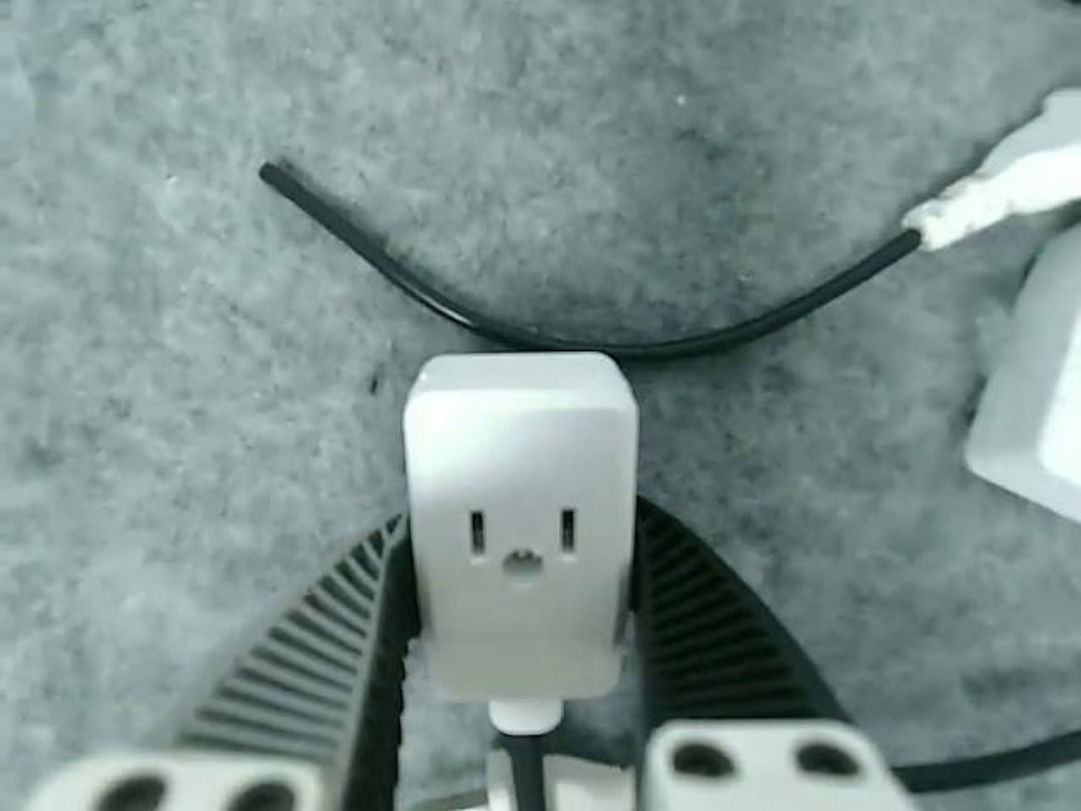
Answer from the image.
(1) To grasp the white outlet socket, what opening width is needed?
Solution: 1.2 inches
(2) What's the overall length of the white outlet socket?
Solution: 2.0 inches
